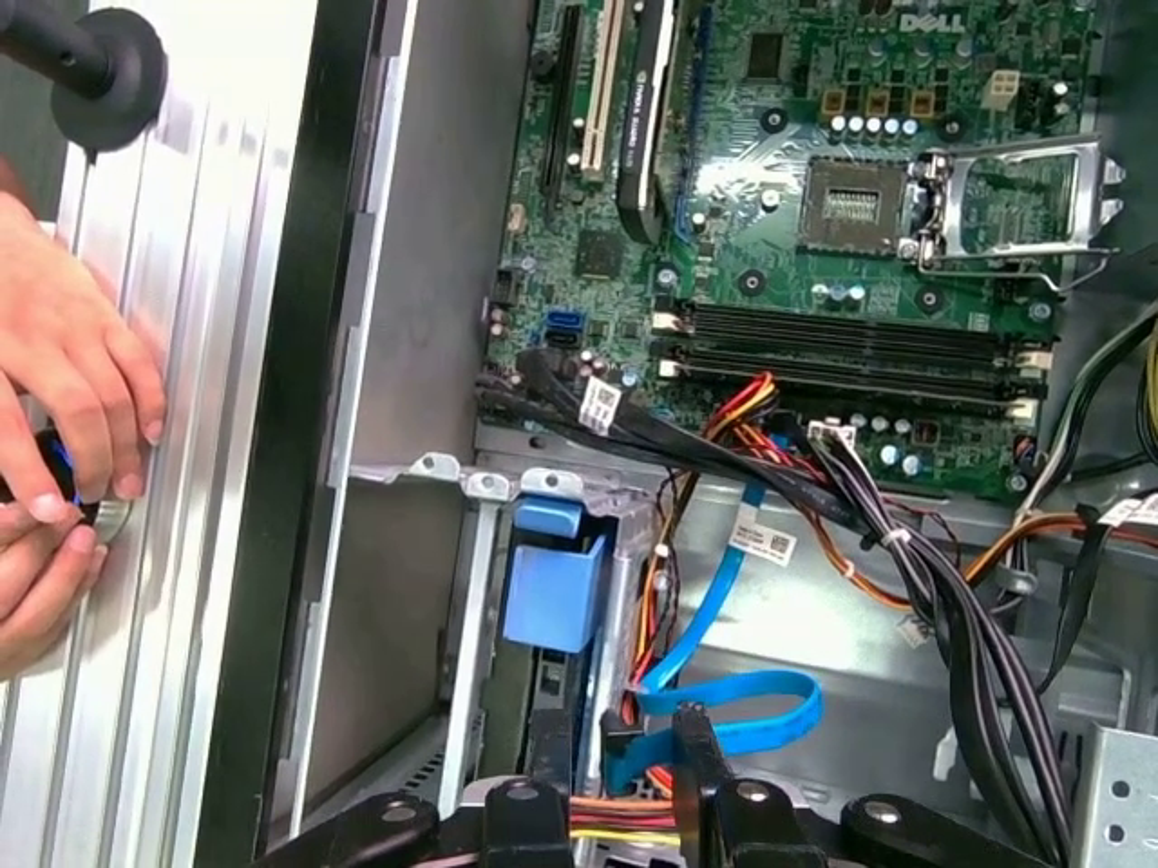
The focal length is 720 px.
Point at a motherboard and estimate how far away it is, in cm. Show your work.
Position in the image: (742, 203)
Opposite edges: (514, 169), (1079, 257)
Size in the image = sqrt((1079 - 514)**2 + (257 - 169)**2) = 572 px
Real size ~ 24.6 cm
Depth = focal length * real size / size in the image = 720 * 24.6 / 572 = 31.0 cm
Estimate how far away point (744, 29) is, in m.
0.325
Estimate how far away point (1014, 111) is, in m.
0.299
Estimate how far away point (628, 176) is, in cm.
26.6
